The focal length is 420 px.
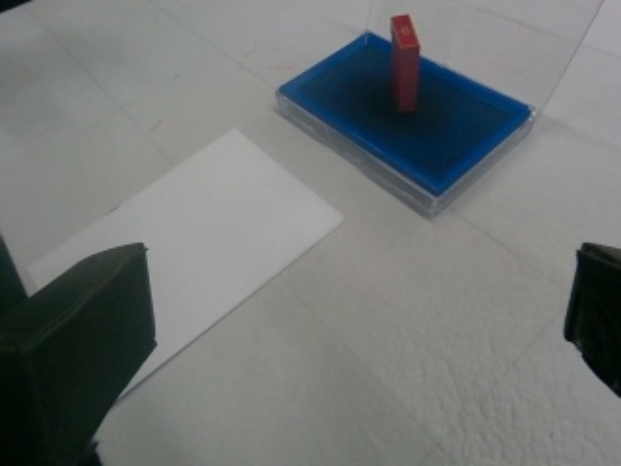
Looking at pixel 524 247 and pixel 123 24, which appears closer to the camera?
pixel 524 247

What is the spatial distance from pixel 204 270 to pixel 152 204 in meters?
0.063

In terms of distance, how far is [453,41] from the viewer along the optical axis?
30.5cm

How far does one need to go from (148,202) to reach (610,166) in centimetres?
26.3

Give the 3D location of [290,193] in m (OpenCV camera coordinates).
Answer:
(-0.012, -0.023, 0.244)

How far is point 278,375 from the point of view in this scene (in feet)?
0.607

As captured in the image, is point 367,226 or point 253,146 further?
point 253,146

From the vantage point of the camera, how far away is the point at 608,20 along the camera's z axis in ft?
0.970

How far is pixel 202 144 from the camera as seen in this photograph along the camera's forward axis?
0.924ft

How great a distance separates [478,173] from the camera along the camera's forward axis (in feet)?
0.745

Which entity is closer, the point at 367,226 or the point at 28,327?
the point at 28,327

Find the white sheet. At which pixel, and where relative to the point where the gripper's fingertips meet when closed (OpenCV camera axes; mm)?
(200,233), offset (-72, -8, 124)

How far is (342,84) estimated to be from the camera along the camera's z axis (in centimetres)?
27.2

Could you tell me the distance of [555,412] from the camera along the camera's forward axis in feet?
0.528

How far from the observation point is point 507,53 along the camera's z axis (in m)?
0.289

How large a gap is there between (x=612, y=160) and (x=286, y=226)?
18.2 cm

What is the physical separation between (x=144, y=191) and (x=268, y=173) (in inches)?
3.08

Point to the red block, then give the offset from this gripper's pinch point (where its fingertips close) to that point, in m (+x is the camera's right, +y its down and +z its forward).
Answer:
(404, 61), offset (0.038, -0.099, 0.108)

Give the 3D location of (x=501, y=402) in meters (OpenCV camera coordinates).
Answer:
(0.076, 0.068, 0.166)
